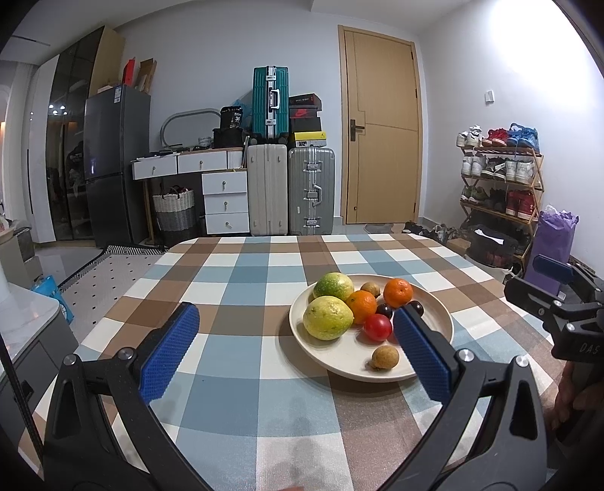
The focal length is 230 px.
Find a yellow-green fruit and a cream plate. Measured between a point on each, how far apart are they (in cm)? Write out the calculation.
Yellow-green fruit: pixel (328, 317), depth: about 22.0 cm
Cream plate: pixel (347, 355), depth: about 21.5 cm
Offset in the image plane: about 4.8 cm
Depth offset = 22.0 - 21.5 = 0.5 cm
Straight-line distance = sqrt(offset in the image plane^2 + depth offset^2) = sqrt(4.8^2 + 0.5^2) = 4.8 cm
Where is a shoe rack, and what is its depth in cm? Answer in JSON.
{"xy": [485, 150], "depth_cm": 112.9}
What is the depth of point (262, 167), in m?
1.625
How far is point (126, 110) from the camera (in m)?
1.340
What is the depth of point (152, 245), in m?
1.708
